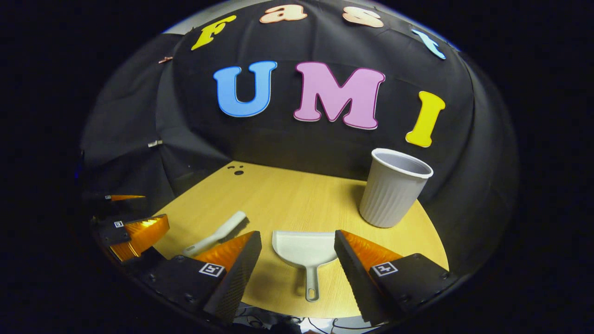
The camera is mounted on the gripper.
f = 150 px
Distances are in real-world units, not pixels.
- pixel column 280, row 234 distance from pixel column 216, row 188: 42 cm
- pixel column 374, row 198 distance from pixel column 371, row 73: 53 cm
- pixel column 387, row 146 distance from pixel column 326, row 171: 33 cm
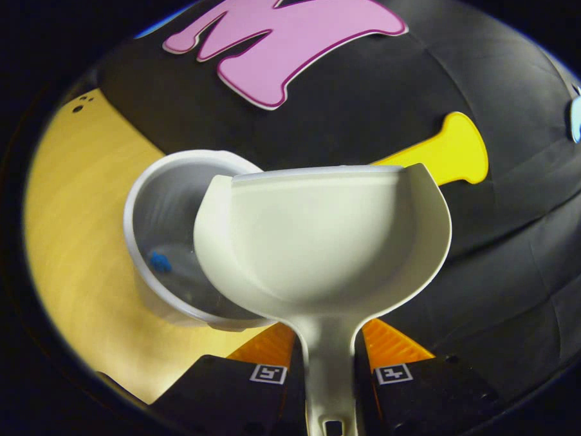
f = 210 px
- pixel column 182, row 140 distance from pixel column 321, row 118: 28 cm
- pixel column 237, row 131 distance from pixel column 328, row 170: 23 cm
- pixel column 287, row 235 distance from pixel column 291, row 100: 23 cm
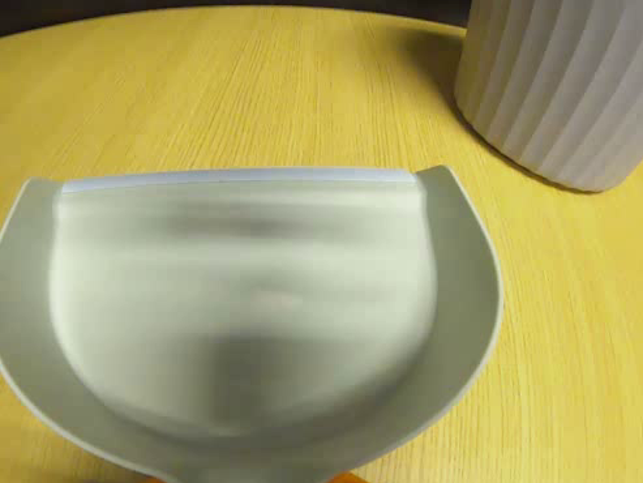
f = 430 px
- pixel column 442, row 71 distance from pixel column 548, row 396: 32 cm
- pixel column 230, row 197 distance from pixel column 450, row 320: 11 cm
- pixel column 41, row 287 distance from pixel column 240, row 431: 11 cm
